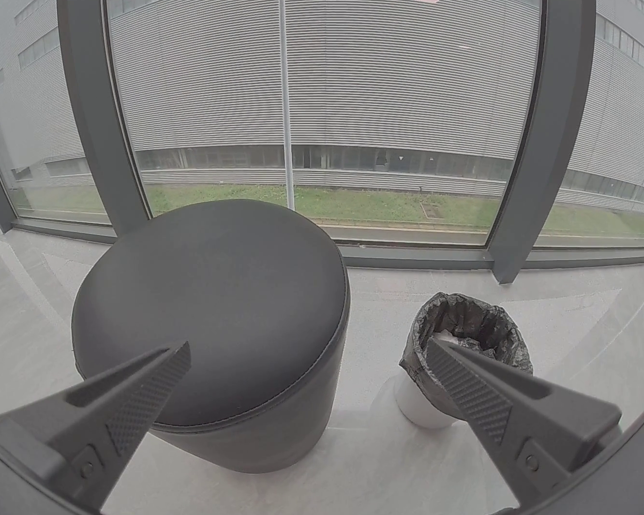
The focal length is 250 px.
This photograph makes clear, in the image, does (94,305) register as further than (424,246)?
No

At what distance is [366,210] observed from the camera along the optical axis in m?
0.86

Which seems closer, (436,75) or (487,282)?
(436,75)

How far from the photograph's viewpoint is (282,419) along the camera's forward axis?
0.20 metres

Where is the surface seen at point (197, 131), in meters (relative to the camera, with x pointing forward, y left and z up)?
(0.706, 0.416, 0.412)

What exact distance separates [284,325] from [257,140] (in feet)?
2.29

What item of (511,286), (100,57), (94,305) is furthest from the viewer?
(511,286)

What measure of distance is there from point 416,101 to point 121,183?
1062 mm

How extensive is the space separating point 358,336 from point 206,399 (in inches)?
23.20

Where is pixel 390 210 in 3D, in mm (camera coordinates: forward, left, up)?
(857, -241, 162)

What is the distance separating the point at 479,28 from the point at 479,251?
2.546ft

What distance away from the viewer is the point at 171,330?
0.19 metres

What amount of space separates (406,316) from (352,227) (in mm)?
360

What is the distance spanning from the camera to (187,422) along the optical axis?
150 millimetres

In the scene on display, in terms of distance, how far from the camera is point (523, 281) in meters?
0.84

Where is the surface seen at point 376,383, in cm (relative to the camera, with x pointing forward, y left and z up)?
(59.9, -13.7, -31.5)

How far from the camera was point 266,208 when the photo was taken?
0.33 metres

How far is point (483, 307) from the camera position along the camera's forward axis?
475mm

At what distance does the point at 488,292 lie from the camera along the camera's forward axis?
814mm

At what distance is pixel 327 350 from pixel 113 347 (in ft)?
0.61

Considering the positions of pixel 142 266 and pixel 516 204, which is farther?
pixel 516 204

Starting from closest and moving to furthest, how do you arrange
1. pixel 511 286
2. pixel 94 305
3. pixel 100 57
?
pixel 94 305, pixel 100 57, pixel 511 286

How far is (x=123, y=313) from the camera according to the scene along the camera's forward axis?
198 mm
